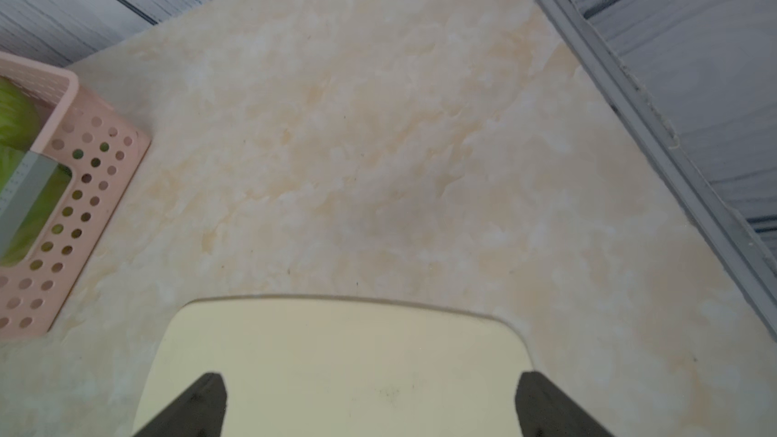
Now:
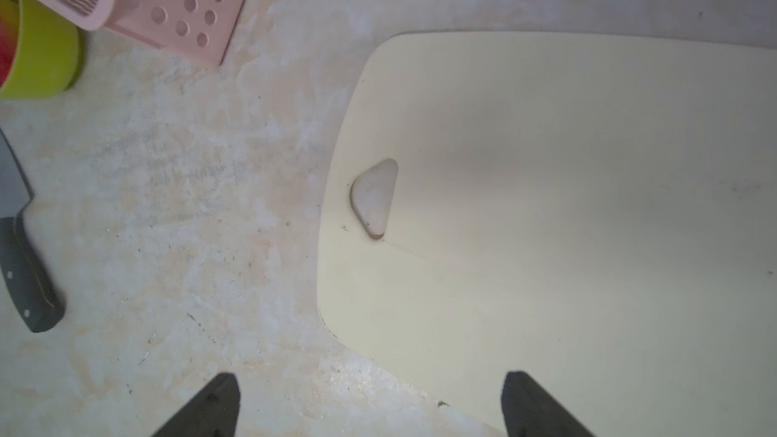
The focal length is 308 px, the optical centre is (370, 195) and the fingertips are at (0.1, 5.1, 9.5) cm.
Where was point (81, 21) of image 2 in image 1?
out of view
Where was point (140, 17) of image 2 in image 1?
out of view
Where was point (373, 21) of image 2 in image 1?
[176, 291]
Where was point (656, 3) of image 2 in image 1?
[337, 277]
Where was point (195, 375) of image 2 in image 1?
out of view
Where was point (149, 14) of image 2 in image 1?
out of view
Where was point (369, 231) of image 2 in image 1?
out of view
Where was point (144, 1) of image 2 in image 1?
out of view
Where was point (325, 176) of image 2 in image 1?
[131, 426]
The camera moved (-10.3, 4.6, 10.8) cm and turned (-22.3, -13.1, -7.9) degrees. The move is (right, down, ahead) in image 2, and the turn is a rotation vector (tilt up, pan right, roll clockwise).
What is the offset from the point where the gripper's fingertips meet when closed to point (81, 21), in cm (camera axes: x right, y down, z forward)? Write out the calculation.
Match in image 1: out of view, so can't triangulate
Depth by eye: about 15.9 cm
Right of the camera: about -15.0 cm
Down from the camera: about -8.5 cm
Offset = (right, down, depth) - fingertips = (-15.0, -8.5, 15.9) - (0.1, 5.1, 9.5) = (-15.1, -13.6, 6.4) cm
If I closed now, would that point be between the fingertips? no
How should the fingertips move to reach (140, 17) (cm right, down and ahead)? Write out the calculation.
Match in image 1: out of view, so can't triangulate
Depth by eye: about 17.2 cm
Right of the camera: about -12.9 cm
Down from the camera: about -9.3 cm
Offset = (right, down, depth) - fingertips = (-12.9, -9.3, 17.2) - (0.1, 5.1, 9.5) = (-13.0, -14.4, 7.7) cm
If I closed now, would that point be between the fingertips? no
